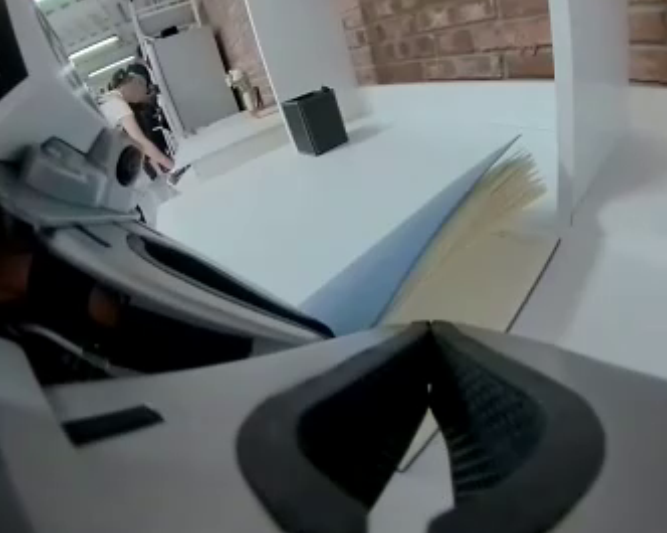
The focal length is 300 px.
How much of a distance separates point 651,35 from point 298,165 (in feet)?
2.17

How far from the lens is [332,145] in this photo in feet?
2.05

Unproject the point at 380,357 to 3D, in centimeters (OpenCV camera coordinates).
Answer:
(1.3, 2.7, 9.1)

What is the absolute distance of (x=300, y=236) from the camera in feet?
1.25

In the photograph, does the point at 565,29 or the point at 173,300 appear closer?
the point at 173,300

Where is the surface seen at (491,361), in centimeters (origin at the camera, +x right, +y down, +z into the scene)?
(4.1, 2.8, 7.8)

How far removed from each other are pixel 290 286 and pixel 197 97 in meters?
2.79

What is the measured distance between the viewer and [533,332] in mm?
175

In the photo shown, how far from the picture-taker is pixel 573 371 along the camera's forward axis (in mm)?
65

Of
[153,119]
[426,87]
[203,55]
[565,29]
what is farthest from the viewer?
[153,119]

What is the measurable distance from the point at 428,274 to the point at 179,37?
9.738 ft

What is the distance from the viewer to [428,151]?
44.7cm

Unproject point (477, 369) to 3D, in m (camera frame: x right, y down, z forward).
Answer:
(0.038, 0.030, 0.080)

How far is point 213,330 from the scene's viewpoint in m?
0.10

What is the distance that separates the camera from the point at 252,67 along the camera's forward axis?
1.86 meters

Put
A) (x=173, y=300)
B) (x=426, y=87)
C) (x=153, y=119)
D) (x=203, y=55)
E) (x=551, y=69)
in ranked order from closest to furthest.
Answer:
(x=173, y=300), (x=551, y=69), (x=426, y=87), (x=203, y=55), (x=153, y=119)

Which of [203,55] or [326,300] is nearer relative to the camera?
[326,300]

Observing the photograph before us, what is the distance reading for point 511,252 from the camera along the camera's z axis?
228mm

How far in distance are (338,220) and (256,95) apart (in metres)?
2.11

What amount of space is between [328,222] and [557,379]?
0.33 m

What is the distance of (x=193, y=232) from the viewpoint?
52.3 cm

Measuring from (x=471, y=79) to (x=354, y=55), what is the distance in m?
0.47

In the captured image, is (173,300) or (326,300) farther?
(326,300)
